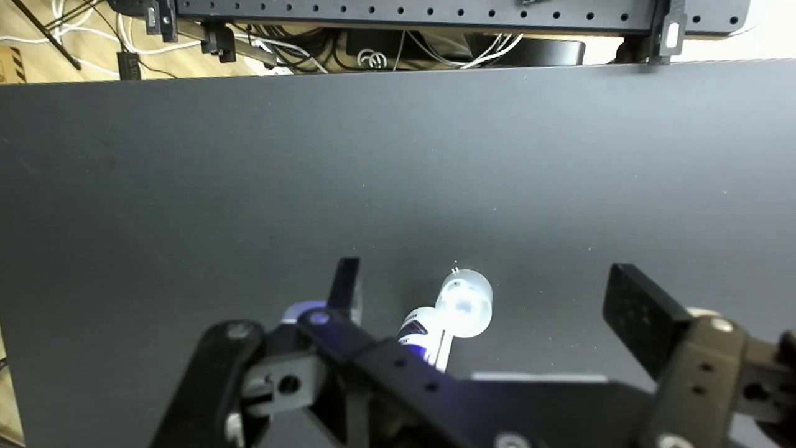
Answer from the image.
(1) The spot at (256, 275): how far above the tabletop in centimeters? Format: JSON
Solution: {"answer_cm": 0.0}
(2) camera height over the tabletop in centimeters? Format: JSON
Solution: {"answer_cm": 50.5}
